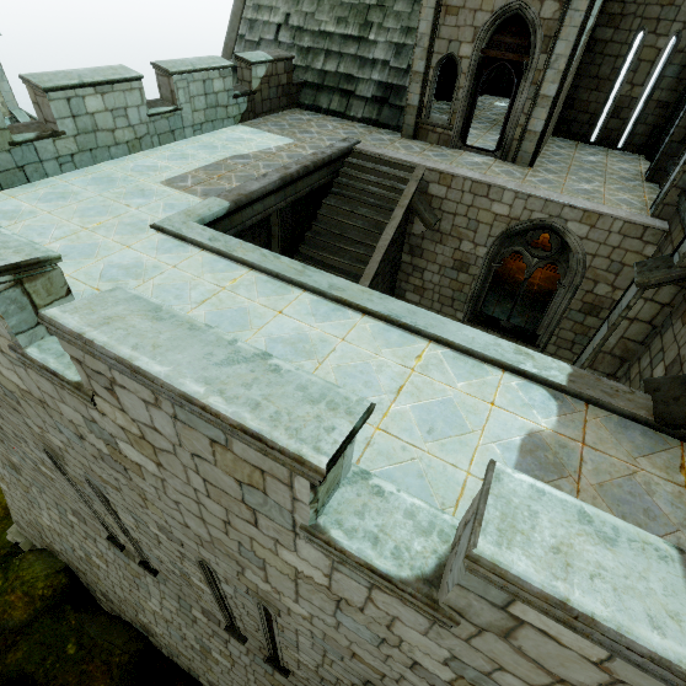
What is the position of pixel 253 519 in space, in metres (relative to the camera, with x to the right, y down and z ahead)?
(-0.72, 1.43, 3.29)

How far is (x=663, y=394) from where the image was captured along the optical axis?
16.2ft

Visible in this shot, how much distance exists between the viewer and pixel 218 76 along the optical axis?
37.0ft

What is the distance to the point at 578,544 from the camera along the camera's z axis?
2.00 metres

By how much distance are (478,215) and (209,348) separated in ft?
33.9

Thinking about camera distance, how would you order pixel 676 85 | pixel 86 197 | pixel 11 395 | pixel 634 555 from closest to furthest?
pixel 634 555 → pixel 11 395 → pixel 86 197 → pixel 676 85

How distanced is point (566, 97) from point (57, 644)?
76.1 ft

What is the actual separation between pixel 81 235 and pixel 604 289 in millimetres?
12388

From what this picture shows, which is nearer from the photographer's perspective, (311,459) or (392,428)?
(311,459)

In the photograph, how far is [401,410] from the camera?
4.69 metres

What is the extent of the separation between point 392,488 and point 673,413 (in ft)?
12.9

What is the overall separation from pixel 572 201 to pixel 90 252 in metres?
10.9

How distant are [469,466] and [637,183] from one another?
1211 centimetres

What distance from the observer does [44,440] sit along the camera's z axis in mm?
5935

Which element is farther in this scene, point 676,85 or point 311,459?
point 676,85

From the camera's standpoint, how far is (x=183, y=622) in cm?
913

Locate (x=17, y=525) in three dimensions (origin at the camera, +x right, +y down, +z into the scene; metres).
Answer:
(-10.13, 5.67, 12.84)

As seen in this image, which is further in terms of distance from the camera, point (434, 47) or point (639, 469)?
point (434, 47)

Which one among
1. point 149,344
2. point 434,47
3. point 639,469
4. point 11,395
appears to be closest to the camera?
point 149,344

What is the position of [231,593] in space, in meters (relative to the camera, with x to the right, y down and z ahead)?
(-1.54, 3.49, 5.69)

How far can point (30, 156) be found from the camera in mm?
8186

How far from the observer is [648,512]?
13.0 ft

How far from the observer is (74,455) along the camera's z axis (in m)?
5.49
